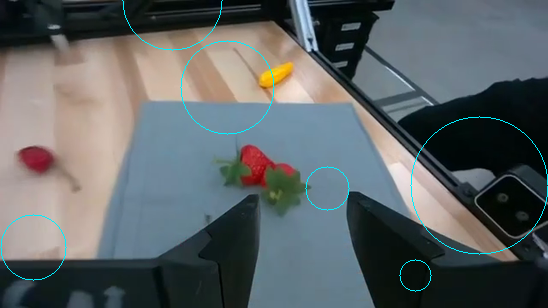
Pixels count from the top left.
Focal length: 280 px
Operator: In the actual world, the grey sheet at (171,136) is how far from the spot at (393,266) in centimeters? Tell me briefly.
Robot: Approximately 23.8 cm.
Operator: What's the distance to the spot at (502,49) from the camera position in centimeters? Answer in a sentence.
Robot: It's roughly 254.5 cm from the lens.
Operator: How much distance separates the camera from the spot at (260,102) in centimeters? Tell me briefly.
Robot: 32.2 cm, roughly.
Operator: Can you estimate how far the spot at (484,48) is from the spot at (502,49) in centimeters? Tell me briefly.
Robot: About 19.9 cm.
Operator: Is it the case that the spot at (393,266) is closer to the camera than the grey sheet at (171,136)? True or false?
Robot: true
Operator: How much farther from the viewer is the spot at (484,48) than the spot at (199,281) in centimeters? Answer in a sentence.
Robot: That's about 246.0 cm.
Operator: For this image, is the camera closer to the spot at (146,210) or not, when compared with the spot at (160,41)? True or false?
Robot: true
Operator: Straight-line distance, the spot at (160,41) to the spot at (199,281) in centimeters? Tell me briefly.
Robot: Roughly 41.2 cm in a straight line.
